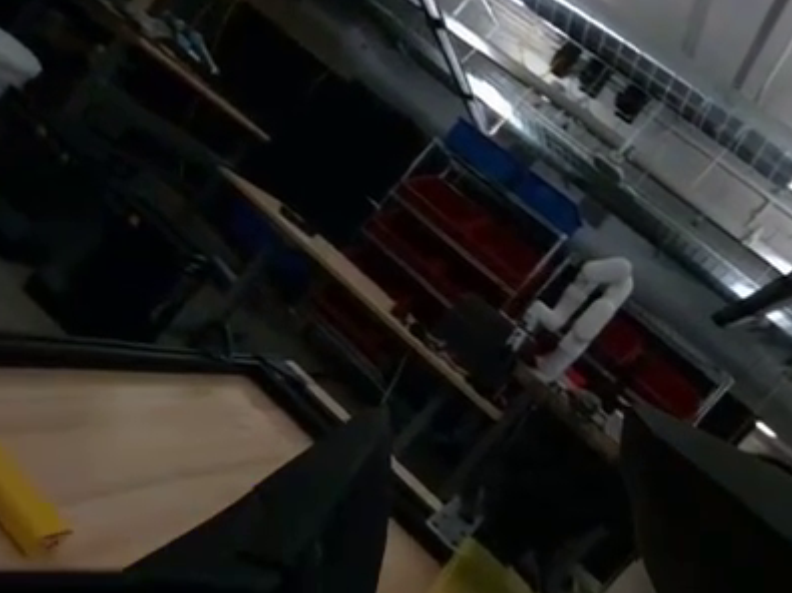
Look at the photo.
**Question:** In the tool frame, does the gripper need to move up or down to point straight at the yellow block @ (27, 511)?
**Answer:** Down

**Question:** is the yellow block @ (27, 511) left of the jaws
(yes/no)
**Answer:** Yes

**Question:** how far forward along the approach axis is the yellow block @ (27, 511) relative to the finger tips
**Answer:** 196 mm

